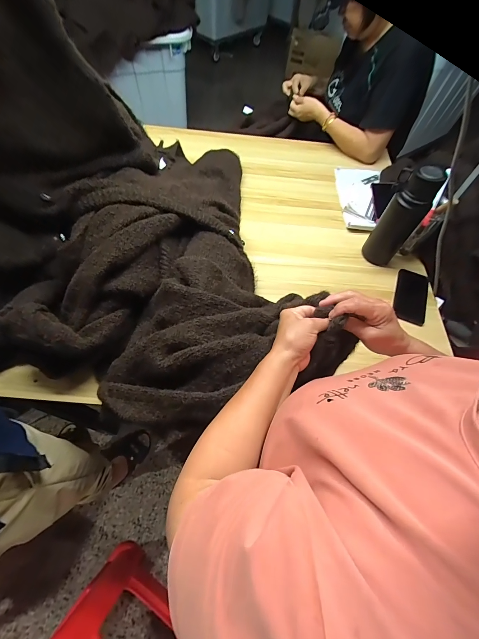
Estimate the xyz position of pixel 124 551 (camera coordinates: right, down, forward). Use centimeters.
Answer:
(-39.1, 78.4, 95.0)

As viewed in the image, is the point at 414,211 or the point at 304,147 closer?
the point at 414,211

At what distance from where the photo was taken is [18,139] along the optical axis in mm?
461

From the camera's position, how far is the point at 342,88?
0.975 meters

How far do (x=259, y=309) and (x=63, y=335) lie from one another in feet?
1.144

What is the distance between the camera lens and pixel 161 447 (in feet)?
3.617

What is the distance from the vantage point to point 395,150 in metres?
0.983

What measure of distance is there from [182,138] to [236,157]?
8.50 inches

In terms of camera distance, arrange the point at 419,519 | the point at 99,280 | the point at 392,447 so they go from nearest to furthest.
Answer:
the point at 419,519
the point at 392,447
the point at 99,280

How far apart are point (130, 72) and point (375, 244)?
1.449 meters

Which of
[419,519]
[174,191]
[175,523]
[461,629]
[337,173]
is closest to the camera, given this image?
[461,629]

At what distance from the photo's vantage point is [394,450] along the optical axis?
7.38 inches

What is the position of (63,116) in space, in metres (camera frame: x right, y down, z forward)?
(-0.309, -0.355, 0.492)

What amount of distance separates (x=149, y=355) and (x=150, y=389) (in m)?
0.058

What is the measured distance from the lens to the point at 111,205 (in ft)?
1.752

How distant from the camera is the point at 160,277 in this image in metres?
0.565

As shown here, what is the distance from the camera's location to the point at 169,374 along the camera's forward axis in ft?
1.482

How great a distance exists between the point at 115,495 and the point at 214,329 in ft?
3.195

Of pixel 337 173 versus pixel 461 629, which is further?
pixel 337 173

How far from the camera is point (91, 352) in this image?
1.692ft

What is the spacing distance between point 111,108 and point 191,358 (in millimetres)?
497

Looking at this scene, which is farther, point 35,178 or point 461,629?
point 35,178

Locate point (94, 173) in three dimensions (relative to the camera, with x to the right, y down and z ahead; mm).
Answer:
(-300, -304, 582)
